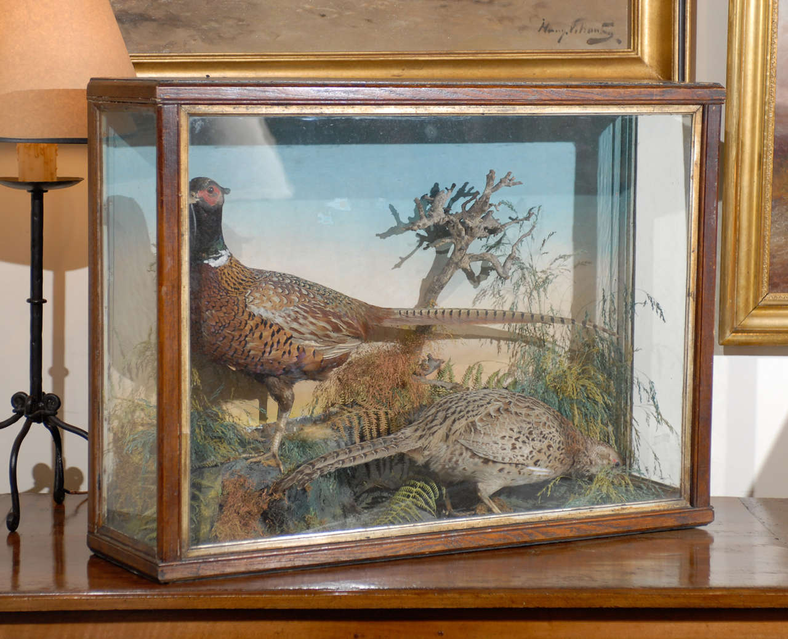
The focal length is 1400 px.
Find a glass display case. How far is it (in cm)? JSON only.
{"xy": [396, 316], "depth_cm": 232.1}
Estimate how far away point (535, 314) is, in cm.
237.9
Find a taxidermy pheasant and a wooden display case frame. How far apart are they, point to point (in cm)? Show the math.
Taxidermy pheasant: at (290, 313), depth ≈ 226.2 cm
Wooden display case frame: at (177, 316), depth ≈ 216.8 cm
Gap across the image ≈ 16.8 cm
Depth gap = 226.2 - 216.8 = 9.4 cm
Straight-line distance = sqrt(gap across the image^2 + depth gap^2) = sqrt(16.8^2 + 9.4^2) = 19.3 cm
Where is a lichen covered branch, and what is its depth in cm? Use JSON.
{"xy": [461, 233], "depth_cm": 233.0}
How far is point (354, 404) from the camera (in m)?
2.312
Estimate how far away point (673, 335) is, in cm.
244.0
